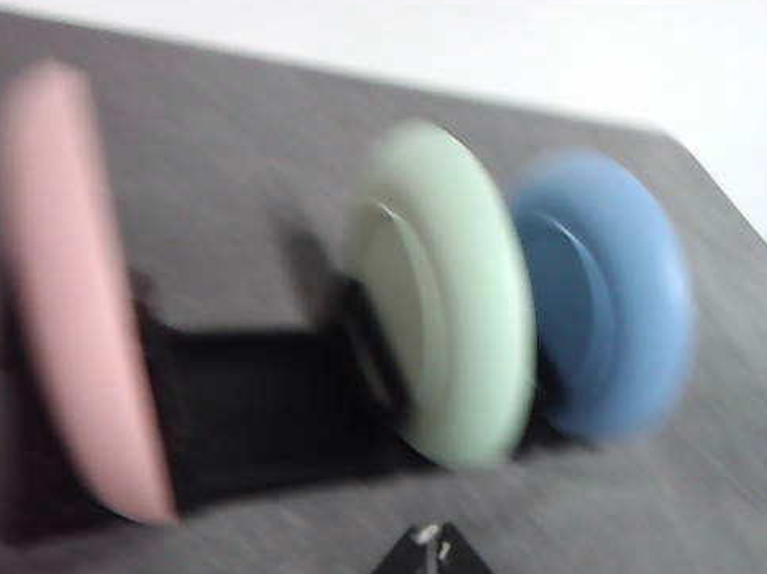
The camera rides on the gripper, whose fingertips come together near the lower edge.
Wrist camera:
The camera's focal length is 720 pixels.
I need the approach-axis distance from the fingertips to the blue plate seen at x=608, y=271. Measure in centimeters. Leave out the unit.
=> 25.9
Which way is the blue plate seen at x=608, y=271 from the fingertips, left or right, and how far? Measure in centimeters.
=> right: 8.9
